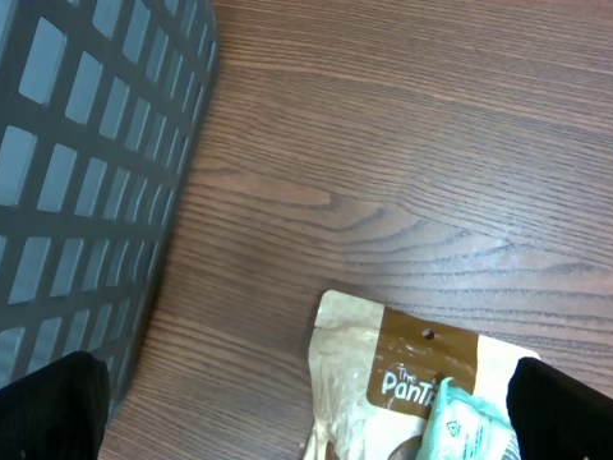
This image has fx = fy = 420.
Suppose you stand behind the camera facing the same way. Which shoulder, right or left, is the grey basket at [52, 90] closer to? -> left
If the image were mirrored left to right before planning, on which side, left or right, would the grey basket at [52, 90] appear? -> right
